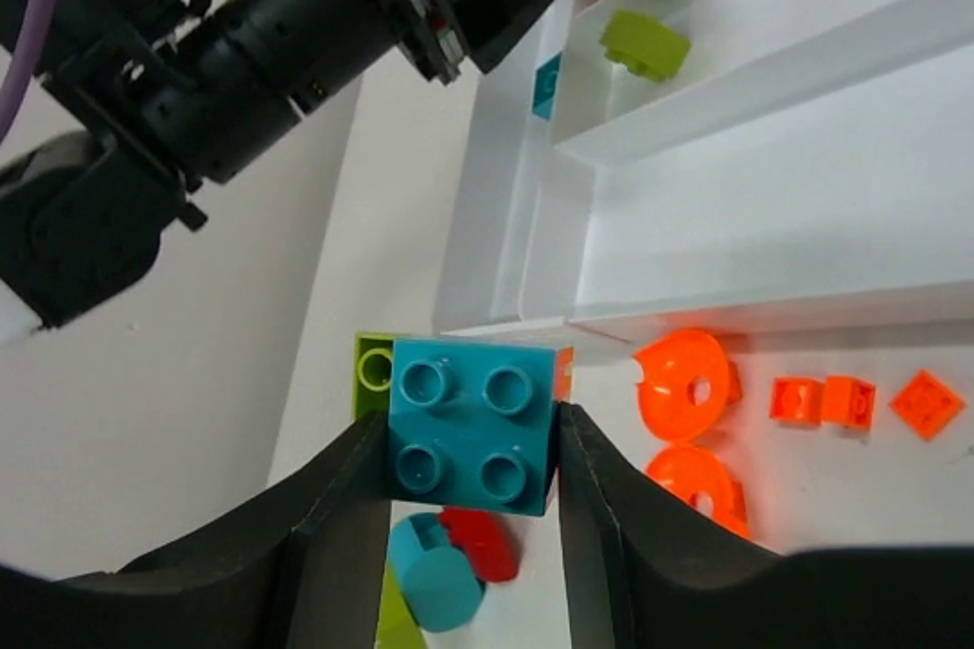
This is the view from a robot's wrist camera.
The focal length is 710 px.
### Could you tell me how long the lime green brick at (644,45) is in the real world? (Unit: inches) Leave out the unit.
1.6

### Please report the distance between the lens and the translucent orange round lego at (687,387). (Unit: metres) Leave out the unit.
0.296

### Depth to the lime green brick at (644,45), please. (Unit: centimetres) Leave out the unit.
34.5

